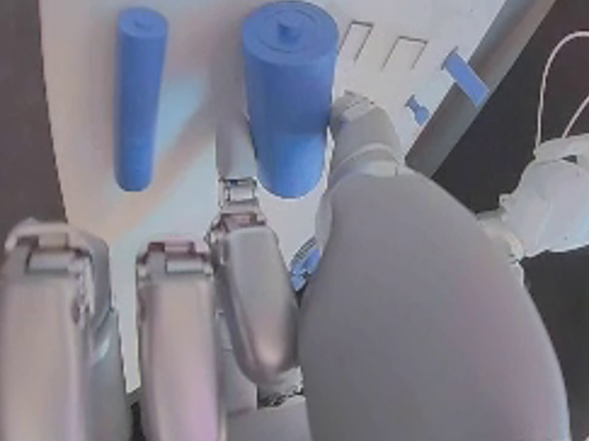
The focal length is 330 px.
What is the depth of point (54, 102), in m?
0.08
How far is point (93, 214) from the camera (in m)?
0.12
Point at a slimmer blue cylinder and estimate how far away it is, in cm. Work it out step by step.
Location: (139, 93)
Edge pixels: (135, 190), (142, 9)
Size in the image = √((142 - 135)² + (190 - 9)²) = 181 px
Actual size ≈ 4.9 cm
Depth = focal length × actual size / size in the image = 330 × 4.9 / 181 = 8.9 cm
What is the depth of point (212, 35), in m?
0.10
